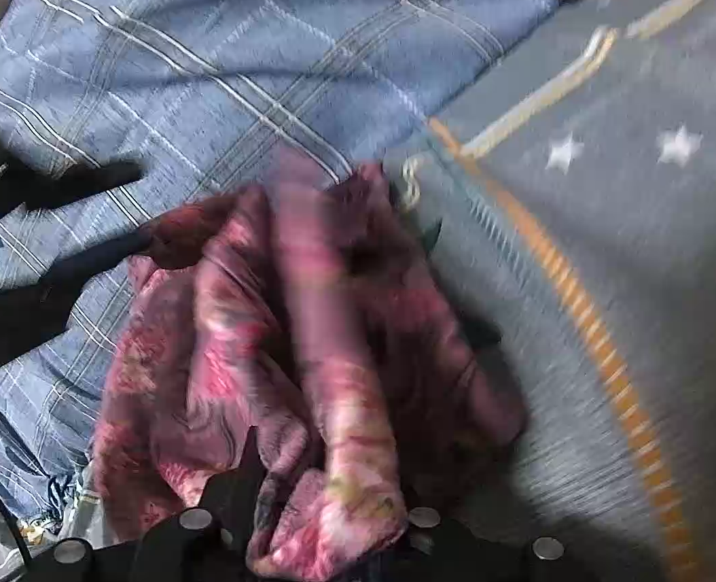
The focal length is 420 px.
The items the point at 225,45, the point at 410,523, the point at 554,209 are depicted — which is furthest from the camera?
the point at 225,45

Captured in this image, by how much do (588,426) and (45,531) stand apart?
2.449 ft

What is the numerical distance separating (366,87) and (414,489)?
0.27m

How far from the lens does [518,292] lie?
0.12 meters

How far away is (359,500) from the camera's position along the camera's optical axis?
78 mm

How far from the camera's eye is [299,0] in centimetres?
25.3

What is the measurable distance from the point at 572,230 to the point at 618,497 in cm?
7.5

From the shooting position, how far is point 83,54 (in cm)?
26.9

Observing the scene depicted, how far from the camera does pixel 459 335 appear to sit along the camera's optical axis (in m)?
0.12

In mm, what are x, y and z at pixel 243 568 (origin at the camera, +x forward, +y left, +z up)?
(66, 21, -54)

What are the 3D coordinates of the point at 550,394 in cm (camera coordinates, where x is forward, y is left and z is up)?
(9.5, -4.9, -2.4)

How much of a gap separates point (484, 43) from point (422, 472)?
0.949 feet

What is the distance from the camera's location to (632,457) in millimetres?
71

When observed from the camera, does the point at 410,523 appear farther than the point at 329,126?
No

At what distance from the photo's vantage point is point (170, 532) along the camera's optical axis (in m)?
0.07

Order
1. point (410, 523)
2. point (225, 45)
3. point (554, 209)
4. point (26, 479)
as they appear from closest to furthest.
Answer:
1. point (410, 523)
2. point (554, 209)
3. point (225, 45)
4. point (26, 479)

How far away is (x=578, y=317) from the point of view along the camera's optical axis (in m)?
0.10

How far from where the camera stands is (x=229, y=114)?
300 mm

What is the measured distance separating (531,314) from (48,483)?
72.5 centimetres

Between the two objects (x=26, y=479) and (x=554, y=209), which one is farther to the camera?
(x=26, y=479)

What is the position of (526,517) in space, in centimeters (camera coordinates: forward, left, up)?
(8.4, -4.3, -5.3)

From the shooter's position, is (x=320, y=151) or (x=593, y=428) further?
(x=320, y=151)

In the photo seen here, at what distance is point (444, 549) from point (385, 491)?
0.059ft
